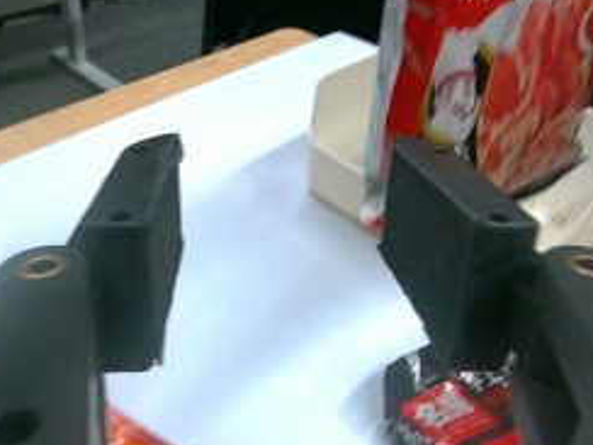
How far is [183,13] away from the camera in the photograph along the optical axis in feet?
7.839

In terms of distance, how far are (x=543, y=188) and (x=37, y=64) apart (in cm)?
200.4

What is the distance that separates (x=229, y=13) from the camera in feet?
5.205

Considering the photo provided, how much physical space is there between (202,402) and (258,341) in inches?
1.97

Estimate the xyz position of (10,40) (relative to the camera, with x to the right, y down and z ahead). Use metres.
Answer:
(-1.135, -0.724, 1.972)

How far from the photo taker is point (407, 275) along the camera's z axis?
102 mm

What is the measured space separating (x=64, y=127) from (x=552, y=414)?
482 millimetres

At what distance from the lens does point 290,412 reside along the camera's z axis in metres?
0.282

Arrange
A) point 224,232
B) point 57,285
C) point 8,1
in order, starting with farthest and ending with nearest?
point 8,1
point 224,232
point 57,285

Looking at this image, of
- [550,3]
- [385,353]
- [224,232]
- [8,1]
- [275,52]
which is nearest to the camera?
[550,3]

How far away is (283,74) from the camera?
0.579m

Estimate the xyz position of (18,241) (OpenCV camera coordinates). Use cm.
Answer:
(-18.8, 1.3, 34.1)

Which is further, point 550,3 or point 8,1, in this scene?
point 8,1

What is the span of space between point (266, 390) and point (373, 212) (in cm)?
12.8

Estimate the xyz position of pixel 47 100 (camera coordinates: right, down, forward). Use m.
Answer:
(-0.834, -0.407, 1.684)

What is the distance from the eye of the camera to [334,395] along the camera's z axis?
0.294 metres

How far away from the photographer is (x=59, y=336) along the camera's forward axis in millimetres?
61

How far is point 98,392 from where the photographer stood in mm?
59

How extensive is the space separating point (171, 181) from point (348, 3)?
139.9 cm

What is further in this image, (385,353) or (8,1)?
(8,1)

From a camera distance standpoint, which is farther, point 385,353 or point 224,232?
point 224,232

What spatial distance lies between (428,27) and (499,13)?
0.101 ft

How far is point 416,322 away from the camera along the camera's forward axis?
1.122 feet
